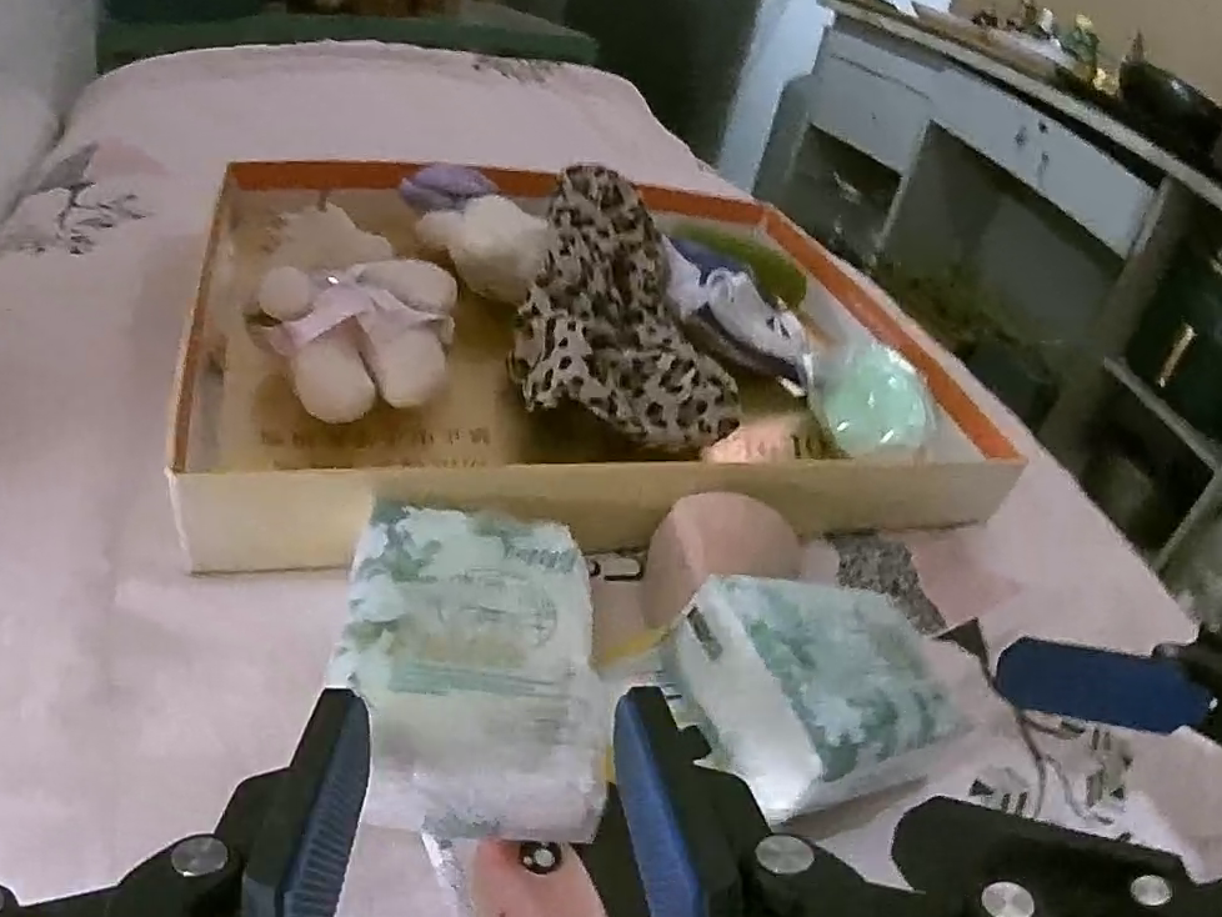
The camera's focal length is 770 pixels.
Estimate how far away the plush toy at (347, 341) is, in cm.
24.7
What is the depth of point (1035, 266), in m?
1.292
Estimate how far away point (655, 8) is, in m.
1.985
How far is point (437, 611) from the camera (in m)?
0.155
